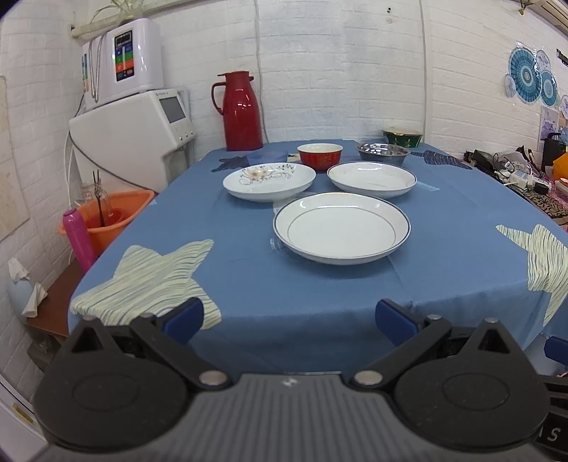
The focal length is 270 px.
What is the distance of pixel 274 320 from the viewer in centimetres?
23.9

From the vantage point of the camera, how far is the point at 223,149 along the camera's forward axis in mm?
968

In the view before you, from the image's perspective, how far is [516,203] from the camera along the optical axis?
42.5cm

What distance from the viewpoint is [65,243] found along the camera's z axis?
0.69 m

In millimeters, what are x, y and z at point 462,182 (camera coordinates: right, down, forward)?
(407, -130, 535)

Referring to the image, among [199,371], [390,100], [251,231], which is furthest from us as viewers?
[390,100]

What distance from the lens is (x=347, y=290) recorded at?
0.859ft

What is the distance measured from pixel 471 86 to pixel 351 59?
0.58 metres

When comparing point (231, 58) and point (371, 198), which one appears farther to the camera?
point (231, 58)

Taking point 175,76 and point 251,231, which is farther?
point 175,76

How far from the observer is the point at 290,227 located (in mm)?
359

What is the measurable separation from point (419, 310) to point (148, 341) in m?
0.24

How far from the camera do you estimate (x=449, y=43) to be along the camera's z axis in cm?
74.9

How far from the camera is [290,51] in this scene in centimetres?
81.0

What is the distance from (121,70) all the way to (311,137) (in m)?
0.76

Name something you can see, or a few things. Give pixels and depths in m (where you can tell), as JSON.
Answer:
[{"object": "steel bowl", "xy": [383, 153]}, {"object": "red bowl", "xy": [320, 155], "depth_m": 0.557}, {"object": "table", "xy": [249, 284], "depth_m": 0.279}, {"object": "green bowl", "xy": [403, 137], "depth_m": 0.832}]

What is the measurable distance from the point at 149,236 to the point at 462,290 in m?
0.44

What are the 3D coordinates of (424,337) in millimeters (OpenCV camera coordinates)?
(44, 34, 78)
